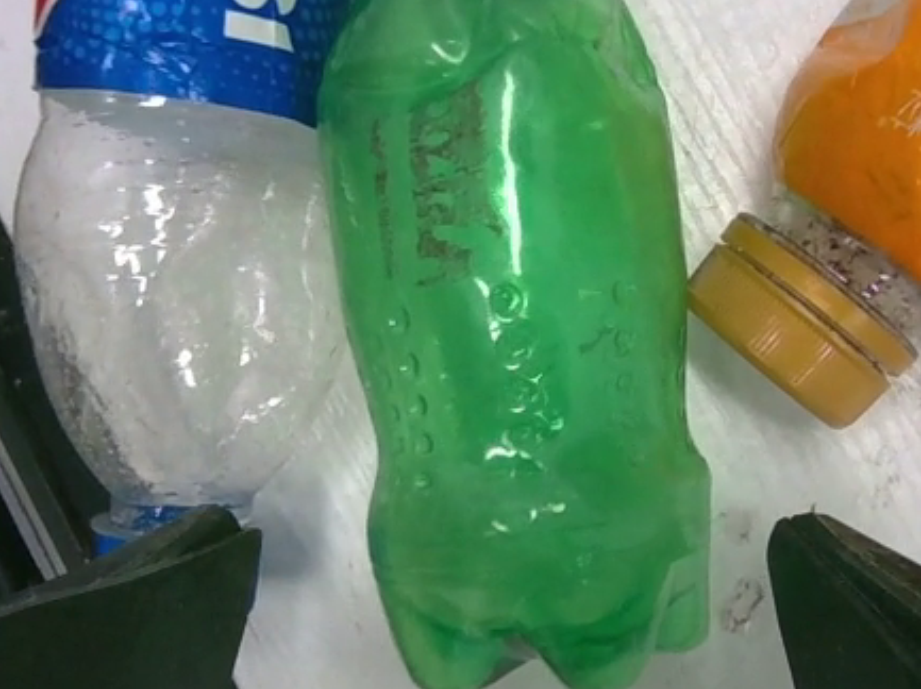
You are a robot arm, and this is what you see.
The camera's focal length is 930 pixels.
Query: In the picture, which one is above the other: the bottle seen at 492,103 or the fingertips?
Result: the bottle seen at 492,103
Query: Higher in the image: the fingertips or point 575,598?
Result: the fingertips
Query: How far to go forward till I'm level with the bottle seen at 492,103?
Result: 4.4 cm
